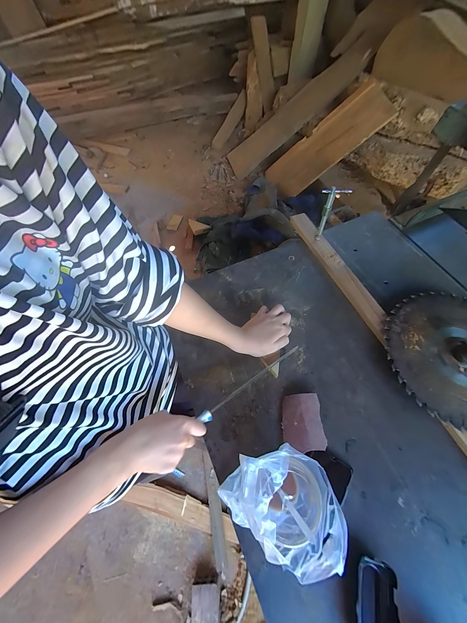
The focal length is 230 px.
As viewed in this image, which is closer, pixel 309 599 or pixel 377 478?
pixel 309 599

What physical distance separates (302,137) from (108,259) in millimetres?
2081

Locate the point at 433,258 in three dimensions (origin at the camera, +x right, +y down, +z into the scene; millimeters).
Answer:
(543, -144, 615)

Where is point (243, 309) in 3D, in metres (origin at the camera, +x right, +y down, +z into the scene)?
(0.024, -0.005, 0.547)

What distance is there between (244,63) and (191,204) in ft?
4.632

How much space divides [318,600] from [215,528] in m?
0.743

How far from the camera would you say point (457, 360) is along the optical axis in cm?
44.6

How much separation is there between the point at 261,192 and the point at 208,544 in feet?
6.398

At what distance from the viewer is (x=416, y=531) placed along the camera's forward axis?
0.356m

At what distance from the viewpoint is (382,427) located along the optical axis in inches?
16.43

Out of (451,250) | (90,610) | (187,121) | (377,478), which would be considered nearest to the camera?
(377,478)

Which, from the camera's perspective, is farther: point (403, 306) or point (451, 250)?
point (451, 250)

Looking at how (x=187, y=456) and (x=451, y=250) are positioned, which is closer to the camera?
(x=451, y=250)

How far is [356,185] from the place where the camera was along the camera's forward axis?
1.630 metres

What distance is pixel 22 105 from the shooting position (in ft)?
0.475

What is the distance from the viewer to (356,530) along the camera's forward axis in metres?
0.358

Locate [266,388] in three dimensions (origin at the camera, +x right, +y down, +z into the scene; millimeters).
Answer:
(68, 158, 463)

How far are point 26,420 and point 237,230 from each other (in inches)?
54.12

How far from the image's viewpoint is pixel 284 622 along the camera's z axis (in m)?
0.315

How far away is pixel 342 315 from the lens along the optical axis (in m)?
0.526

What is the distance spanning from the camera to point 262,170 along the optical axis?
188.5cm

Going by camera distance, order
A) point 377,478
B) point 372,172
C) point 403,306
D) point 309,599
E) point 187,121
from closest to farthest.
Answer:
point 309,599 → point 377,478 → point 403,306 → point 372,172 → point 187,121

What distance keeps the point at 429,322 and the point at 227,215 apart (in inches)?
56.35
